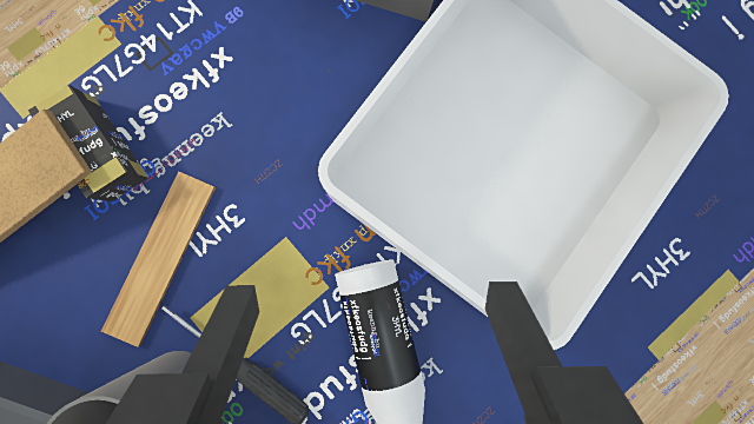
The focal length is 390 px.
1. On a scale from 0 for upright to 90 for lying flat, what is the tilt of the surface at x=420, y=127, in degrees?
90
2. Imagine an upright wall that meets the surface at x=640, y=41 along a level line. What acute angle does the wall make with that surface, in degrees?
0
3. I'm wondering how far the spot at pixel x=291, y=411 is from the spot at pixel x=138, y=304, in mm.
143
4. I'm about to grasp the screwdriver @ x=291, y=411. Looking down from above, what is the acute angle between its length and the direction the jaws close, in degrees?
39
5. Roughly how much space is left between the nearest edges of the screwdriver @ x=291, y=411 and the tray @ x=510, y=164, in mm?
134
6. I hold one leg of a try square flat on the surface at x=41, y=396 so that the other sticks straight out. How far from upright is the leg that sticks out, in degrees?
90
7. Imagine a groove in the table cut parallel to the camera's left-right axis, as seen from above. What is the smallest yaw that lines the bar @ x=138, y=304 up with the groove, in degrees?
67
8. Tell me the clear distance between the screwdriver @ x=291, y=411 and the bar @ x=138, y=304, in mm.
7
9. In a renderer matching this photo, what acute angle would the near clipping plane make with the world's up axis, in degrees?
85
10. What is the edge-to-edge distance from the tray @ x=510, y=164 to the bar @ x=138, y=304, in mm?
88
